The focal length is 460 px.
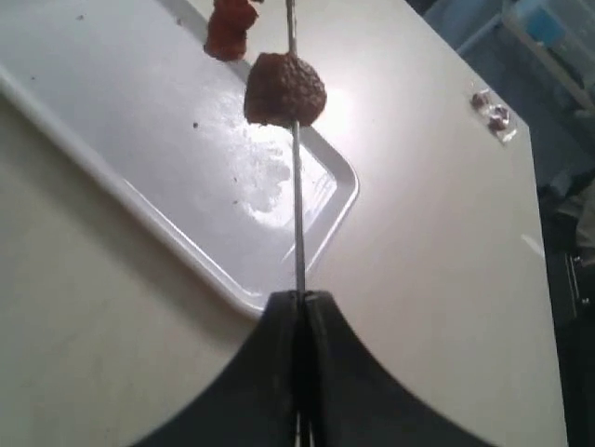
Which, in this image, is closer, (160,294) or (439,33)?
(160,294)

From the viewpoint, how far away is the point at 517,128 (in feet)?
2.612

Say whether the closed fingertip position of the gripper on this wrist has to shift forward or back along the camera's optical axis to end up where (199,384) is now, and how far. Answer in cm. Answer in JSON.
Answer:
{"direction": "forward", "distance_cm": 10.5}

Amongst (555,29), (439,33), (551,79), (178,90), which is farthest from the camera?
(439,33)

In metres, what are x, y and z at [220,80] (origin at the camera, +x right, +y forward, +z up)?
(-0.060, 0.363, 0.096)

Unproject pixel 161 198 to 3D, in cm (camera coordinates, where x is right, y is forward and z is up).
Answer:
(-7.9, 26.7, 0.2)

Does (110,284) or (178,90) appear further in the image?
(178,90)

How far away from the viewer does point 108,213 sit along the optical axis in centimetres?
24.3

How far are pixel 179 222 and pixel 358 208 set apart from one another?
172 mm

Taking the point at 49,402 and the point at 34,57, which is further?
the point at 34,57

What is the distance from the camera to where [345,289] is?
32.5cm

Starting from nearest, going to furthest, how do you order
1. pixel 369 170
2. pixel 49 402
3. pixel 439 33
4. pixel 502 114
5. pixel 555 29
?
pixel 49 402
pixel 369 170
pixel 502 114
pixel 555 29
pixel 439 33

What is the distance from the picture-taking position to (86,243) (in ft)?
0.749

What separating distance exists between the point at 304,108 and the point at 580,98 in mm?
1747

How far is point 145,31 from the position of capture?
340 millimetres

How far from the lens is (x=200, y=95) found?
339 mm

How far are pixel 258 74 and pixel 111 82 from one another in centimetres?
19.6

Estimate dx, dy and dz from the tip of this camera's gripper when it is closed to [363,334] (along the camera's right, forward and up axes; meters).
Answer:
(0.044, 0.192, -0.058)

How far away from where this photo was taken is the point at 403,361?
32.0 centimetres

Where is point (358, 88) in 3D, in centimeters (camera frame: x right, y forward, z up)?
(7.0, 51.4, 12.8)

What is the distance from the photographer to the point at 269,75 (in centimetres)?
13.0

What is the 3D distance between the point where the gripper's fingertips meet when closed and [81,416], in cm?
12.5

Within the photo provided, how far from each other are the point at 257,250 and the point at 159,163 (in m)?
0.080

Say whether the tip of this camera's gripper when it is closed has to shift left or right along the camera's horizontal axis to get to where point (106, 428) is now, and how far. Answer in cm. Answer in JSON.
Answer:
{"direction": "left", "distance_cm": 8.0}

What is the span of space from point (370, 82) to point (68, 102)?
0.364 metres

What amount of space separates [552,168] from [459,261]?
171.8 centimetres

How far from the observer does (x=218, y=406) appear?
0.223ft
